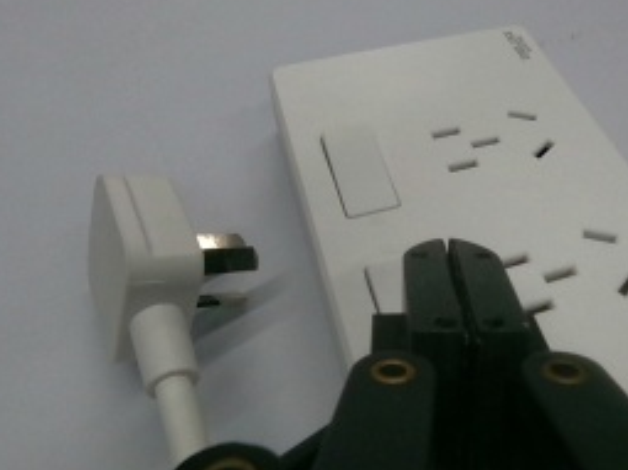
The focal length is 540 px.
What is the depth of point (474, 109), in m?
0.152
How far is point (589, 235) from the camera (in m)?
0.129
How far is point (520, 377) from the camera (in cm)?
7.2
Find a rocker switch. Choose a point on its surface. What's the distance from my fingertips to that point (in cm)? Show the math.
Where the fingertips would meet: at (437, 291), depth ≈ 11.4 cm
Rocker switch: at (358, 173), depth ≈ 13.8 cm
Ahead = object depth - fingertip depth = 13.8 - 11.4 = 2.4 cm
Right of the fingertips ≈ -1.8 cm
Down from the fingertips ≈ -2.9 cm
Distance = √(ahead² + right² + down²) = √(2.4² + (-1.8)² + (-2.9)²) = 4.2 cm
